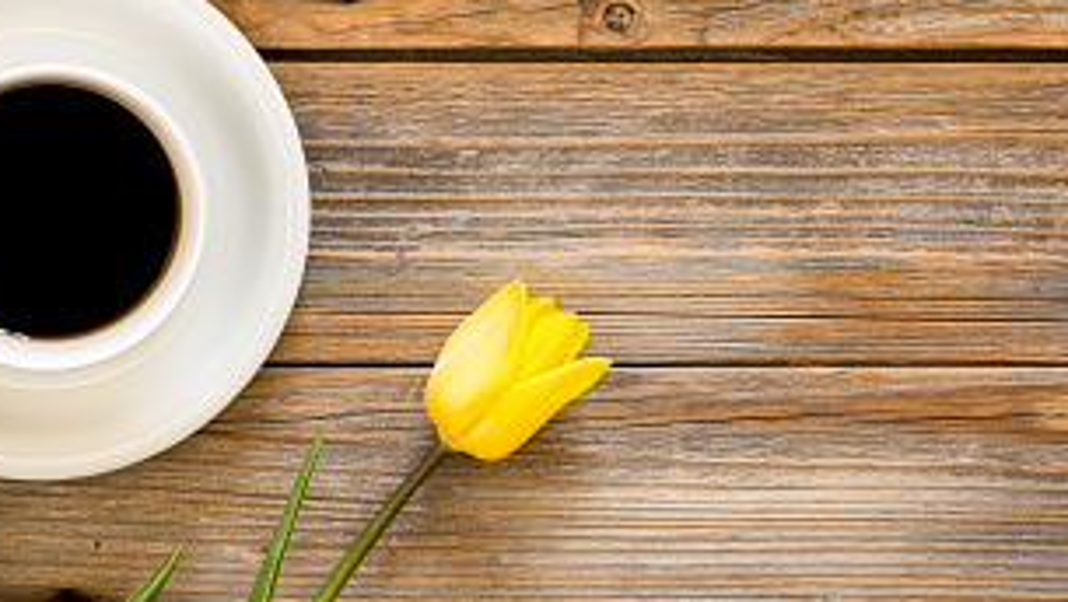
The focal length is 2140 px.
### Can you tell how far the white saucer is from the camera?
Estimated at 23.9 inches.

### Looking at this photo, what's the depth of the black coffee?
23.2 inches, roughly.

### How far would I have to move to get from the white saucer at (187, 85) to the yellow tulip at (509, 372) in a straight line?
They're about 4.8 inches apart.

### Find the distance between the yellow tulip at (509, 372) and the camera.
Looks like 22.8 inches.

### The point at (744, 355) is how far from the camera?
I'd say 24.7 inches.

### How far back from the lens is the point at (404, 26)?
24.6 inches.

